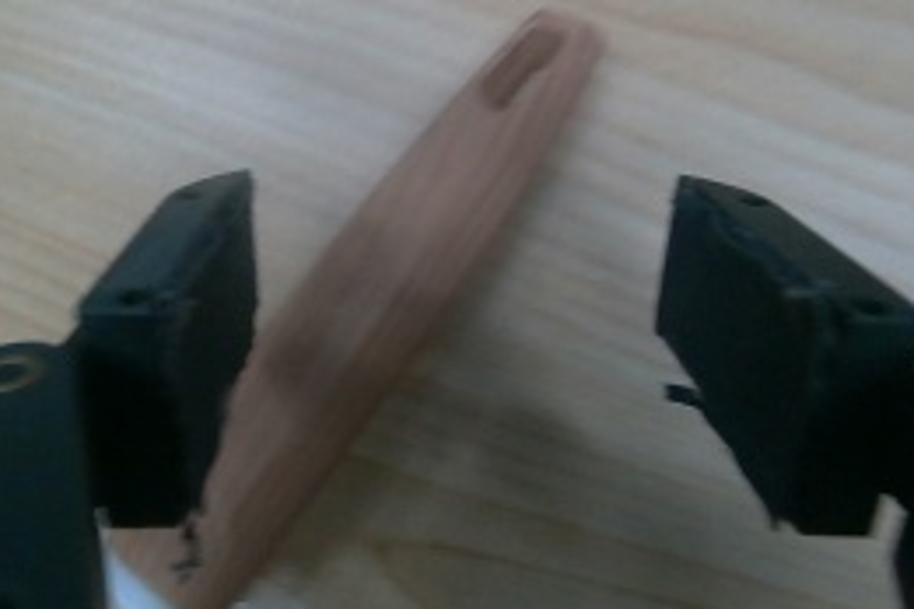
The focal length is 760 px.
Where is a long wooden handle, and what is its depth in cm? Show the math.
Location: (397, 285)
Opposite edges: (316, 264), (421, 345)
Size in the image = √((421 − 316)² + (345 − 264)²) = 133 px
Physical size ≈ 2.4 cm
Depth = focal length × physical size / size in the image = 760 × 2.4 / 133 = 13.7 cm
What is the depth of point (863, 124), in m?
0.146
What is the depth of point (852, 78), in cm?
15.0
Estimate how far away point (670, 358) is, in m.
0.132
